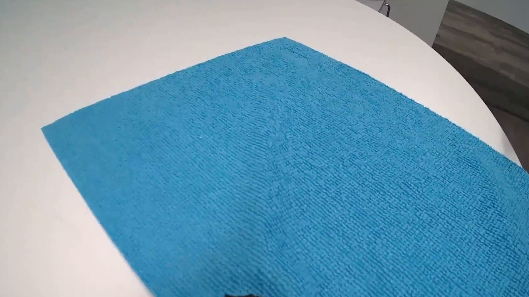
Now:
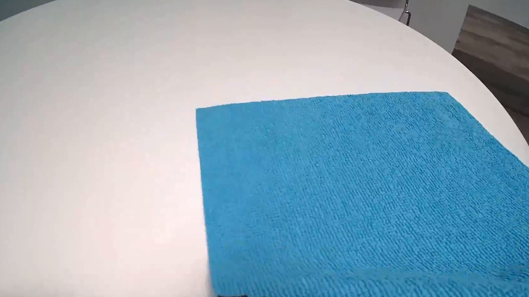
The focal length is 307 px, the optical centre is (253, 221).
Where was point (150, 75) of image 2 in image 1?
[100, 65]
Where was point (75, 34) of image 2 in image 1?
[30, 23]
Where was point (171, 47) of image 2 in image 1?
[126, 34]
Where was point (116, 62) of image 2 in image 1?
[66, 51]
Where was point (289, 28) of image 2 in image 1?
[257, 15]
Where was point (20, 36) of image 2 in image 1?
out of view
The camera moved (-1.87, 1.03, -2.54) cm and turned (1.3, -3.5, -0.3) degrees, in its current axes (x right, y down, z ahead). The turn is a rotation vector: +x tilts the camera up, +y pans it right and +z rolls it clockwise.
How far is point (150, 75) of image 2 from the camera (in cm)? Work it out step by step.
Same point in image 1: (100, 65)
Lens distortion: too large to triangulate
Depth by eye ≈ 29.1 cm
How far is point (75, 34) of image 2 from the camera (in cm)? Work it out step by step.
Same point in image 1: (30, 23)
Lens distortion: too large to triangulate
Depth by eye ≈ 38.2 cm
